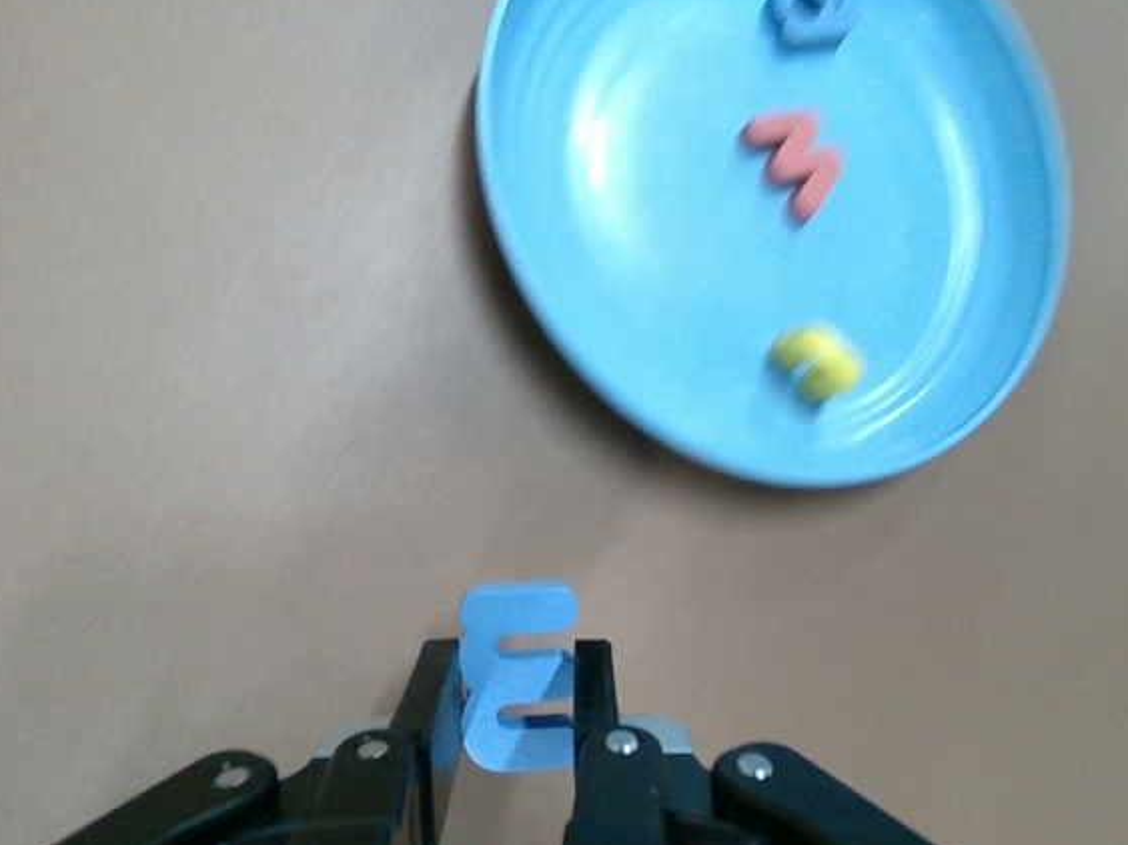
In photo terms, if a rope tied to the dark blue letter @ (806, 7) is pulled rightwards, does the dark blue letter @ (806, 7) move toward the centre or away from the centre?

Away from the centre.

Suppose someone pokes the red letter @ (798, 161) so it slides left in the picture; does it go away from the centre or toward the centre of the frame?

Toward the centre.

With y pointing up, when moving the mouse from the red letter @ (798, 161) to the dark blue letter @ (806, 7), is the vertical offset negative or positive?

Positive.

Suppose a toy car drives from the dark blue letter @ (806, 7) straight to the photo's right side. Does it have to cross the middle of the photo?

No.

